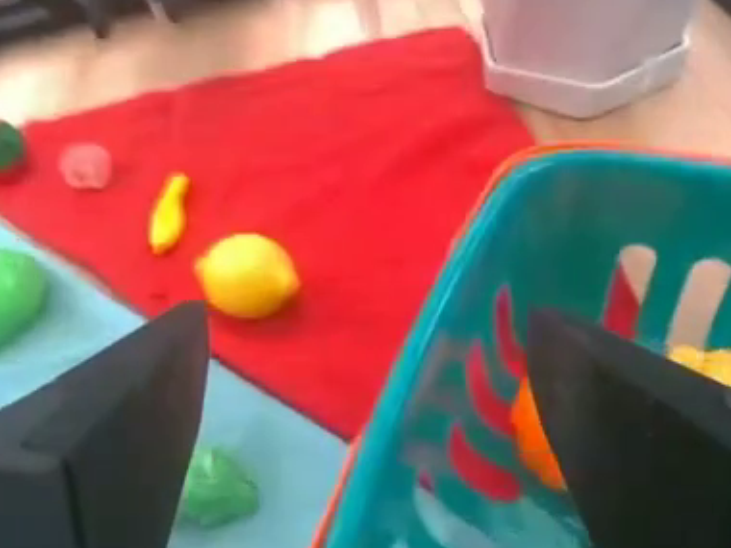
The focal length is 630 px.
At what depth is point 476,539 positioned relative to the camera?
0.785 feet

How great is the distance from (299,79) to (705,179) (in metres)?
0.297

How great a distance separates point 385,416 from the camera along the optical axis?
176mm

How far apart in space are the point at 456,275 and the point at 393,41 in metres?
0.316

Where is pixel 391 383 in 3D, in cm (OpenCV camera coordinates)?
(0.7, 3.1, 18.2)

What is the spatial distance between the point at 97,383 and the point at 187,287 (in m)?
0.278

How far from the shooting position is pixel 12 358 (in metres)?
0.328

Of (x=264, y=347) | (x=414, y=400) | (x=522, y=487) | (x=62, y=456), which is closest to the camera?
(x=62, y=456)

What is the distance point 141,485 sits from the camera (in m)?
0.075

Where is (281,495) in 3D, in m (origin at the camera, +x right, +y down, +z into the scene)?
(-0.036, 0.093, 0.266)

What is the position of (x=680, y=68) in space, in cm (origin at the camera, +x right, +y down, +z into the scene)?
(18.9, -12.5, 38.8)

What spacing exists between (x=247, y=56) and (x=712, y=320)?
0.380m

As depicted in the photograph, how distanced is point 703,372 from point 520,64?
0.216 meters

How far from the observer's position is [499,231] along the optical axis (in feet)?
0.757

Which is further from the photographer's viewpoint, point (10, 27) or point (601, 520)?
point (10, 27)

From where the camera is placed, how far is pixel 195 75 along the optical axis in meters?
0.487

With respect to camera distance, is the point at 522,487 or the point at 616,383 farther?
the point at 522,487

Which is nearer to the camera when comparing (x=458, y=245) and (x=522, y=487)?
(x=458, y=245)

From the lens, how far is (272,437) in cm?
28.2

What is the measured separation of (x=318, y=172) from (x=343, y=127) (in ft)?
0.139

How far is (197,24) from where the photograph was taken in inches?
21.28

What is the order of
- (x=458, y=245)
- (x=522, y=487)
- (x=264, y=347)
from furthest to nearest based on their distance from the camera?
(x=264, y=347)
(x=522, y=487)
(x=458, y=245)

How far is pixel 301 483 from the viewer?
0.268 metres
